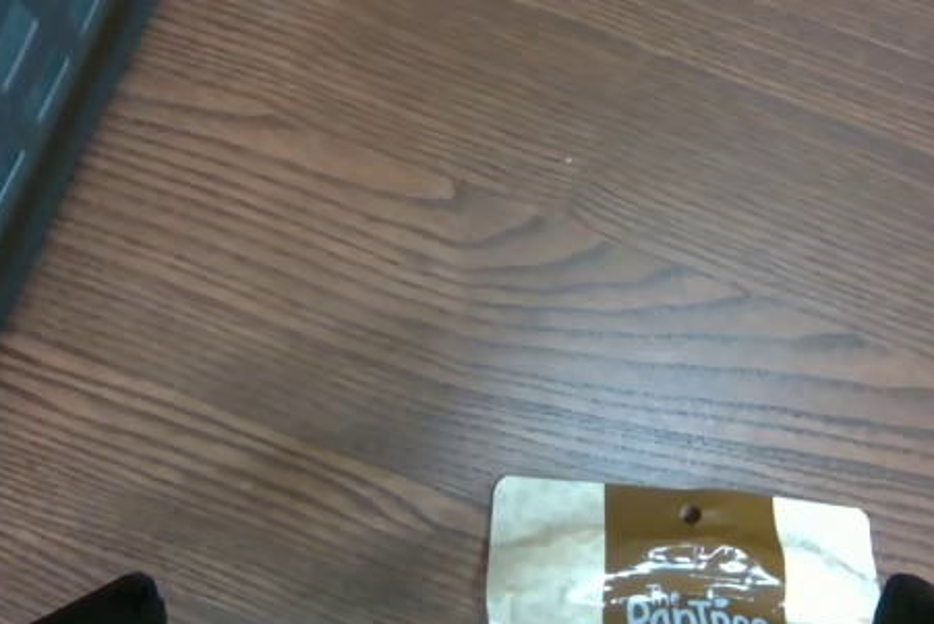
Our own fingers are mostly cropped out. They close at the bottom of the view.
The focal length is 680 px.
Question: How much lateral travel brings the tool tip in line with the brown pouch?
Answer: 6.5 centimetres right, more or less.

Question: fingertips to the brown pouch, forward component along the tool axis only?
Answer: The brown pouch is 11.4 centimetres ahead.

